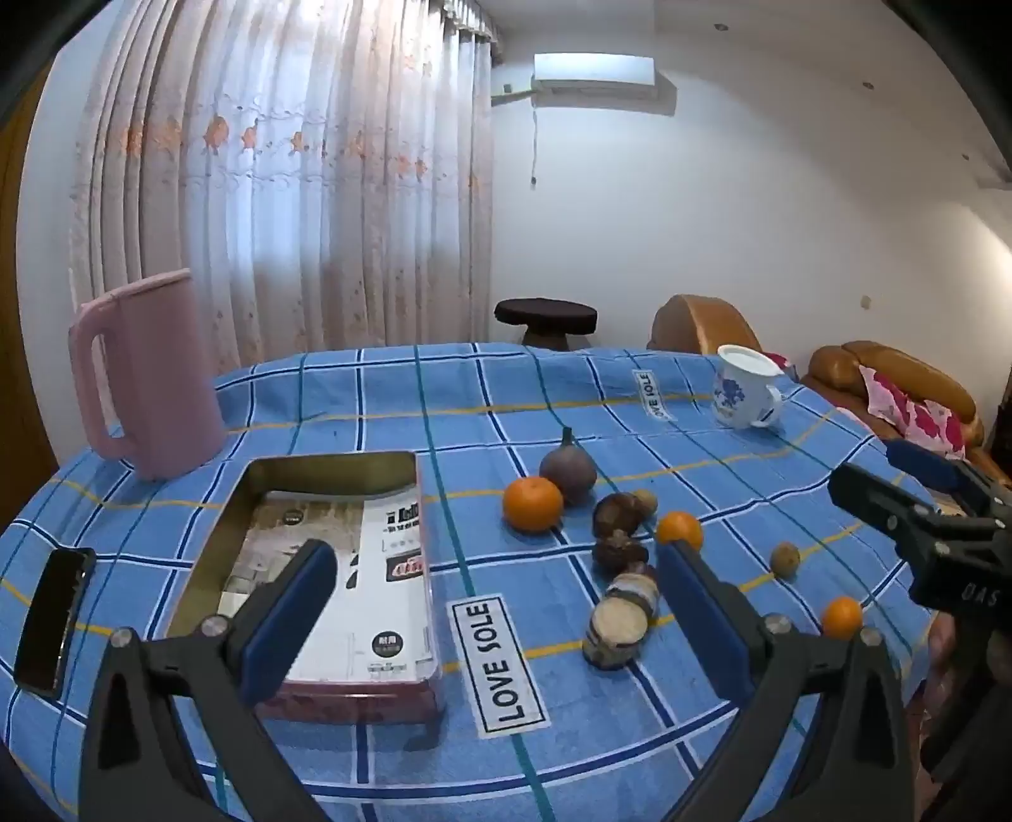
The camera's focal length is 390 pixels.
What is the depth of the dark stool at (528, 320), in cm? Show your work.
Physical size: about 58.4 cm
Edge pixels: (493, 314), (594, 331)
Size in pixels = sqrt((594 - 493)^2 + (331 - 314)^2) = 102 px
Depth = focal length * physical size / size in pixels = 390 * 58.4 / 102 = 223.3 cm
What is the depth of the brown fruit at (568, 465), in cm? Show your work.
Physical size: about 4.6 cm
Edge pixels: (553, 449), (591, 489)
Size in pixels = sqrt((591 - 553)^2 + (489 - 449)^2) = 55 px
Depth = focal length * physical size / size in pixels = 390 * 4.6 / 55 = 32.6 cm
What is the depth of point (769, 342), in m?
2.187
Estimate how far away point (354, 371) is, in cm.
46.7
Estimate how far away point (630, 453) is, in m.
0.401
